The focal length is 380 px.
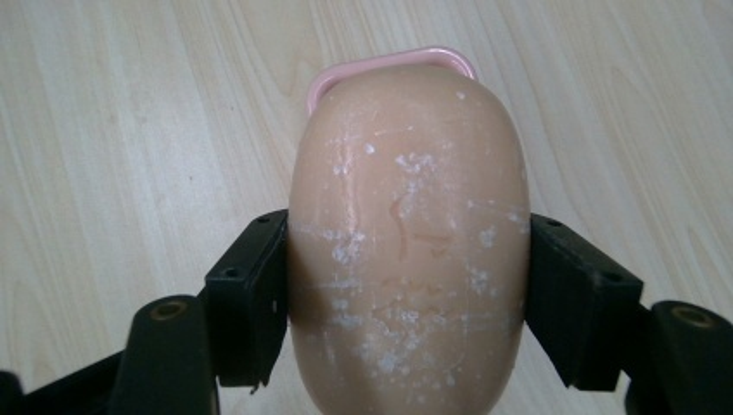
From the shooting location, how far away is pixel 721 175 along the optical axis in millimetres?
214

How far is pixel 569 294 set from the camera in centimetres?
7.0

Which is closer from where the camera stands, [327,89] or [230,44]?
[327,89]

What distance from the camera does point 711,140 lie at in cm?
21.6

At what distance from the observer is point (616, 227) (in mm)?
210

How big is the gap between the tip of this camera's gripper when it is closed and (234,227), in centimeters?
12.4

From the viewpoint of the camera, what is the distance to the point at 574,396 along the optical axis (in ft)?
0.660

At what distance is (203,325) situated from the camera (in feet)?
0.198

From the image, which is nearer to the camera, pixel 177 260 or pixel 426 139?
pixel 426 139

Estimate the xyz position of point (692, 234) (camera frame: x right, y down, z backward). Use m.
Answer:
(0.184, 0.015, -0.210)

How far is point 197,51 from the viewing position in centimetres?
21.8

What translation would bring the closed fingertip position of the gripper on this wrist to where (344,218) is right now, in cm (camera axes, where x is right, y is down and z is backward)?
(-1.3, -0.4, 4.4)

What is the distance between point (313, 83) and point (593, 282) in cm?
15.4

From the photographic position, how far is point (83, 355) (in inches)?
7.75

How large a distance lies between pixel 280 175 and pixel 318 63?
69 millimetres

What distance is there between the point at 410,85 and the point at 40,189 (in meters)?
0.230

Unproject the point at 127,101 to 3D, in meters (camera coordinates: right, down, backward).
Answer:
(-0.136, -0.061, -0.213)

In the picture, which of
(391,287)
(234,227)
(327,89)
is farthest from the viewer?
(234,227)

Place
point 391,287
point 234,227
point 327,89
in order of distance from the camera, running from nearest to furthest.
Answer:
point 391,287
point 327,89
point 234,227

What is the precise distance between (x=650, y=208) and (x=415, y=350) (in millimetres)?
210

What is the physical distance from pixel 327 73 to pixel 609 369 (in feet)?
0.531

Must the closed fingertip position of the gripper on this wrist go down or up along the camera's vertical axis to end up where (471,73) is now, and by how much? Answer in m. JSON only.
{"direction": "up", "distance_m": 0.073}

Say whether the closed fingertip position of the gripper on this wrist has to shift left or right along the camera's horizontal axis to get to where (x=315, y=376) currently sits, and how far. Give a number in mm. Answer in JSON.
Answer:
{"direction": "left", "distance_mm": 19}

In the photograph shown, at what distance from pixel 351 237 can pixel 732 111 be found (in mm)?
269

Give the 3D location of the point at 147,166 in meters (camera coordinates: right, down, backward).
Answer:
(-0.122, -0.023, -0.209)

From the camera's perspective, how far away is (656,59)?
0.221 metres
